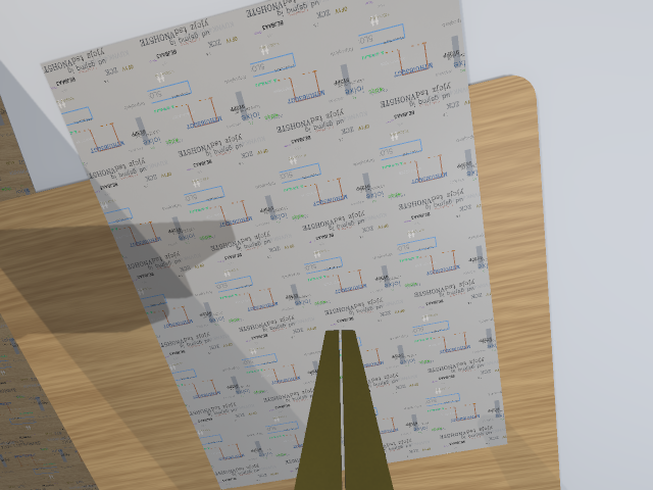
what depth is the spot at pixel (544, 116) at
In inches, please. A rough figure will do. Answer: 8
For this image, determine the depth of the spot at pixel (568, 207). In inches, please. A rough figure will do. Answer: 9
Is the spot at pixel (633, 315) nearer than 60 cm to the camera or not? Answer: Yes.
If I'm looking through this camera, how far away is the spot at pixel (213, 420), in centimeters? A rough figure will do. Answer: 27
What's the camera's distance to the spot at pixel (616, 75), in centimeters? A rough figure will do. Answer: 20
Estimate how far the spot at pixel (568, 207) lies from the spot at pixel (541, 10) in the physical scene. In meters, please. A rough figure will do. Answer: 0.10
